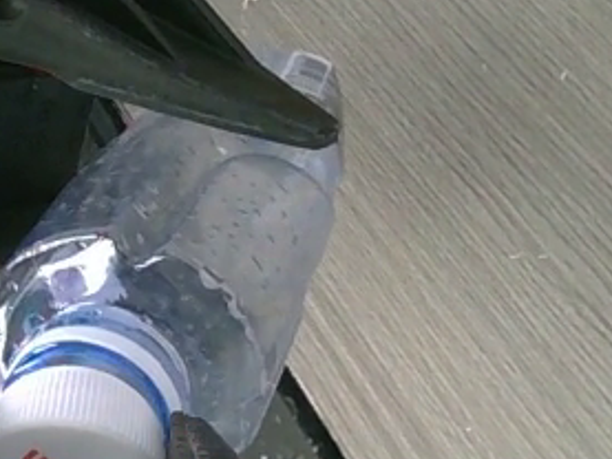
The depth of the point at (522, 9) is 41.3 centimetres.
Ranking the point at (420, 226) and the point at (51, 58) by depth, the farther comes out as the point at (420, 226).
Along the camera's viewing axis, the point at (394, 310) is 43.6 centimetres out.
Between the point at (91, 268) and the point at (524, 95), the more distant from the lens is the point at (524, 95).
